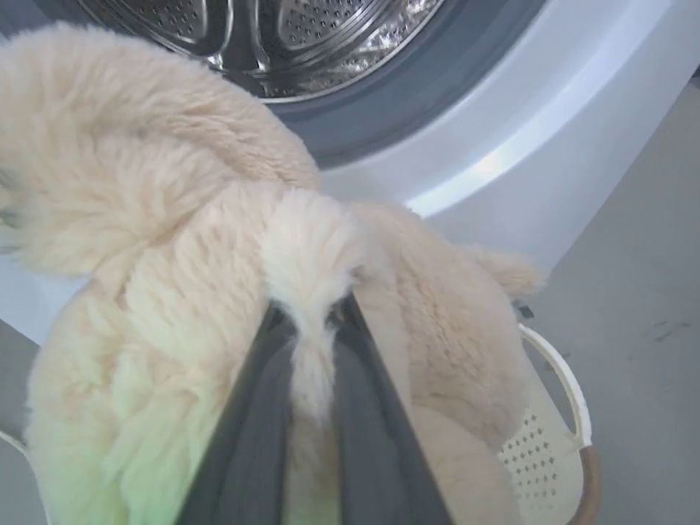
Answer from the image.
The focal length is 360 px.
**Question:** Tell me if pixel (533, 81) is nearer to the camera than 20 cm.
A: Yes
B: No
**Answer:** B: No

**Question:** What's the z-distance of pixel (517, 236) from the camera?
A: 73 cm
B: 21 cm
C: 39 cm
**Answer:** C: 39 cm

**Question:** Tell me which of pixel (469, 49) and pixel (491, 158) is more distant from the lens.
A: pixel (491, 158)
B: pixel (469, 49)
**Answer:** A: pixel (491, 158)

**Question:** Estimate the camera's range to pixel (692, 272).
A: 59 cm
B: 121 cm
**Answer:** A: 59 cm

**Question:** Check whether the distance from the camera to pixel (574, 466) is below 10 cm.
A: No
B: Yes
**Answer:** A: No

**Question:** Range to pixel (309, 98)?
A: 28 cm
B: 13 cm
C: 6 cm
D: 58 cm
**Answer:** A: 28 cm

